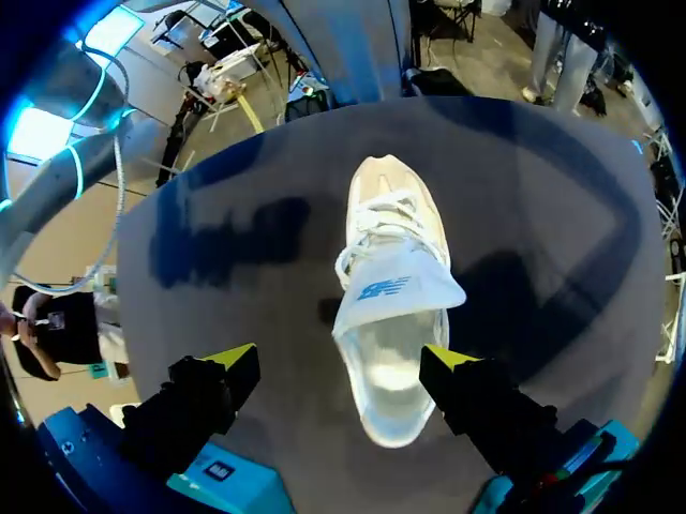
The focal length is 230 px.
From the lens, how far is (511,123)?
0.218 m

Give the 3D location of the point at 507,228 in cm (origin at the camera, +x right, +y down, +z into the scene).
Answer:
(20.5, -4.2, 22.3)

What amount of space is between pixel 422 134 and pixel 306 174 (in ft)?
0.564

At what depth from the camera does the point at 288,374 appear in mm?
292

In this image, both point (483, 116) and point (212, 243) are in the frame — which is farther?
point (212, 243)

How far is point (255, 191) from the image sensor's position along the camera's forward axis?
32.1cm

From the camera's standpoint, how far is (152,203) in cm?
42.5

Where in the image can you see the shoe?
(391,311)

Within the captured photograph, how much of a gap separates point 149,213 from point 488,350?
75.4 centimetres

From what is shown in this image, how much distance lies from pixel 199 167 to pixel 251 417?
491 mm

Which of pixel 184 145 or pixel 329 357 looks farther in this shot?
pixel 184 145

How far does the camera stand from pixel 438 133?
0.251 meters

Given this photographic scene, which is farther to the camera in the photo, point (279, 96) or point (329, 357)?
point (279, 96)

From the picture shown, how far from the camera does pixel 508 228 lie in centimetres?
22.2

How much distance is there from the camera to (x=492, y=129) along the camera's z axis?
0.228 metres

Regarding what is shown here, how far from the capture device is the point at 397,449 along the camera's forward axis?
0.241 m

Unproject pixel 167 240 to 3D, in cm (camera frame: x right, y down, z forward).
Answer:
(-37.9, -4.8, 38.8)

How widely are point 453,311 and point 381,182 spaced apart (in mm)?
167
